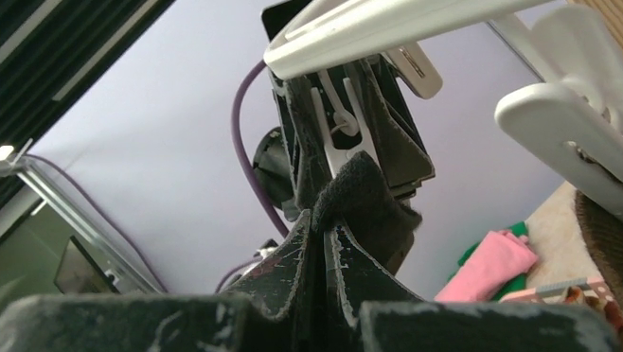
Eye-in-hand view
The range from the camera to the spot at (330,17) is 13 cm.
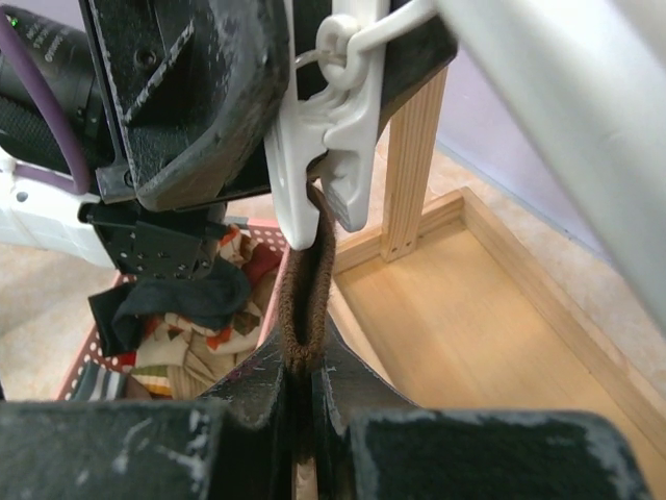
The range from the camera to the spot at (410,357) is 53 cm.
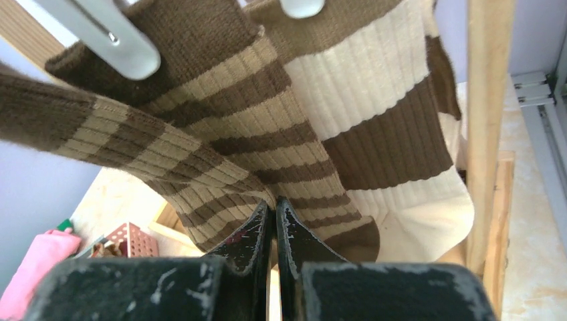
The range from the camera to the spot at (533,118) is 42 cm.
